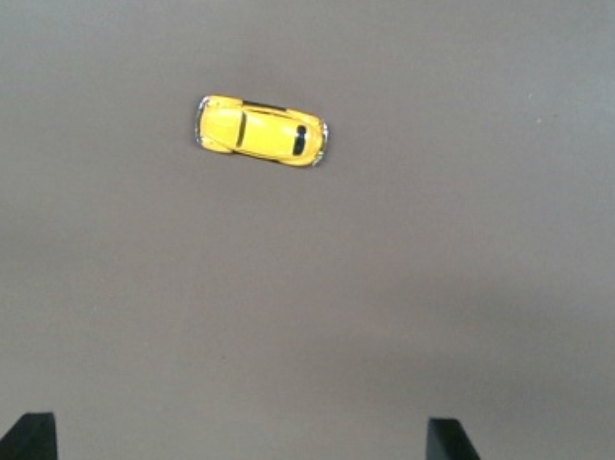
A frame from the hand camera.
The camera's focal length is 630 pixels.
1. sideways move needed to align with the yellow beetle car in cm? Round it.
Left 3 cm
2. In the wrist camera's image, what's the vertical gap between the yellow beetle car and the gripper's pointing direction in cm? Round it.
Up 8 cm
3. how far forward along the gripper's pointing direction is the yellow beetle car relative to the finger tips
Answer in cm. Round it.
37 cm
